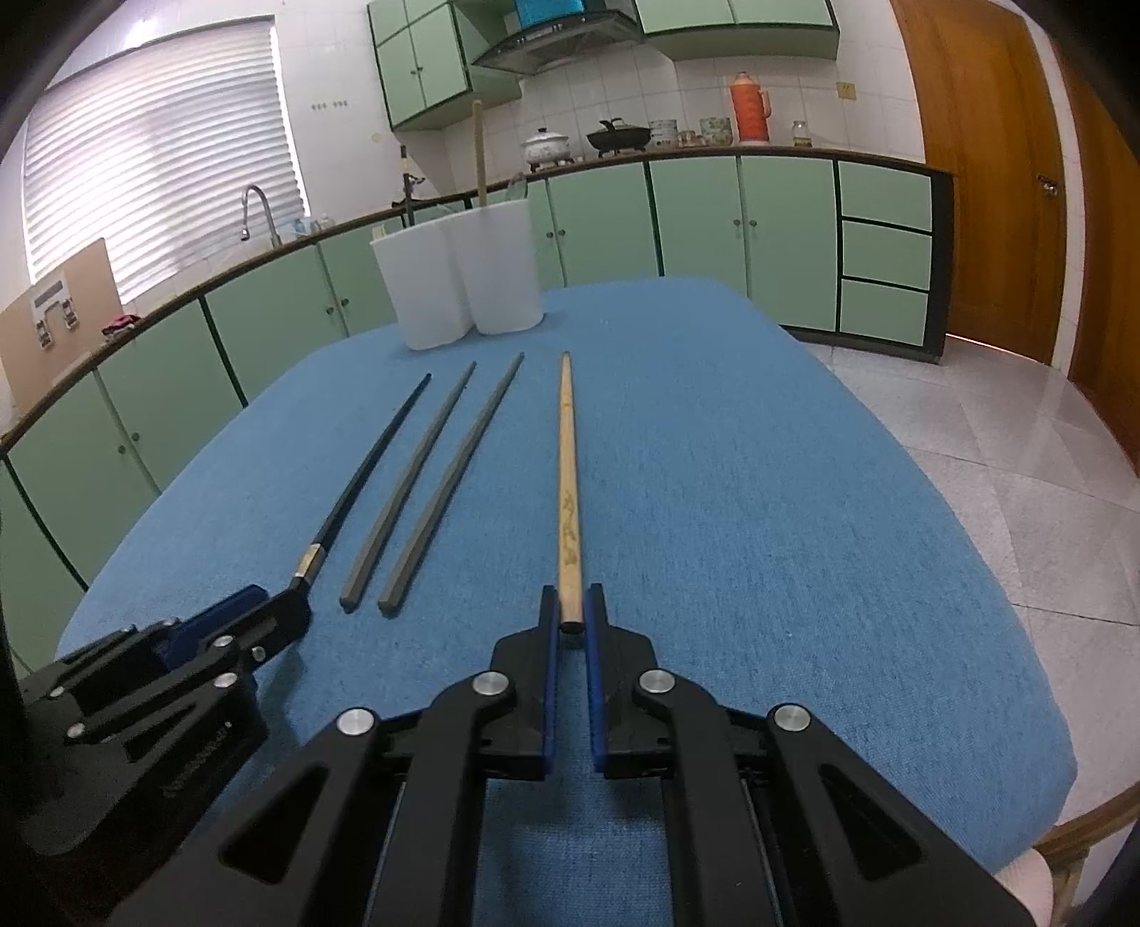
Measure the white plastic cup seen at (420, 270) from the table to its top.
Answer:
Around 4.5 in.
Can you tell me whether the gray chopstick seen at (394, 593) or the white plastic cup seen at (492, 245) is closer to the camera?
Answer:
The gray chopstick.
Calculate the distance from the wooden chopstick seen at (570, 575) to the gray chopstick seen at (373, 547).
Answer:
Around 3.5 in.
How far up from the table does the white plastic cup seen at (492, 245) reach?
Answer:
Around 4.6 in.
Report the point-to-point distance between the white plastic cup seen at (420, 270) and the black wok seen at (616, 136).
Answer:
Around 71.1 in.
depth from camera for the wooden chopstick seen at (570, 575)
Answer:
Around 5.4 in.
